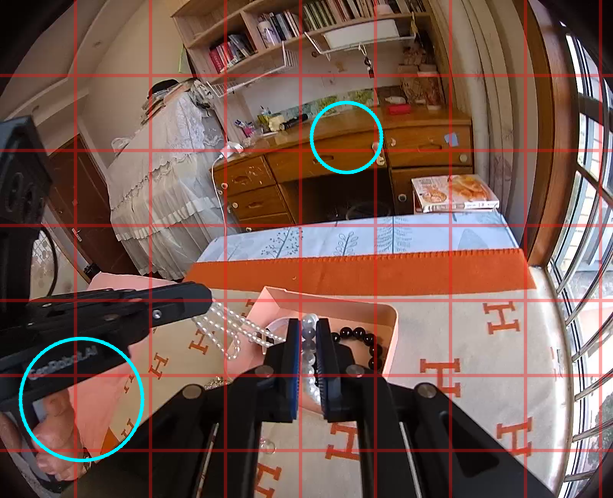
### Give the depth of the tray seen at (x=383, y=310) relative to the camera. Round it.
24 cm

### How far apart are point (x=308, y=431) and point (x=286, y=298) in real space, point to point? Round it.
17 cm

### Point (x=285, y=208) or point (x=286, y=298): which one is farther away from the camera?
Point (x=285, y=208)

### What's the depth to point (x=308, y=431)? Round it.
20 cm

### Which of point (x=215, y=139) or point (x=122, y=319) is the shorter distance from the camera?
Point (x=122, y=319)

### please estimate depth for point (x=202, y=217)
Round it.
117 cm

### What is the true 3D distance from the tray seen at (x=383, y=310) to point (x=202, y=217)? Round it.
118 cm

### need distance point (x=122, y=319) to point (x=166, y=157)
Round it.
141 cm

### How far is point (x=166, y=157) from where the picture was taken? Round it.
108 cm

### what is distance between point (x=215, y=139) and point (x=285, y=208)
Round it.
61 cm

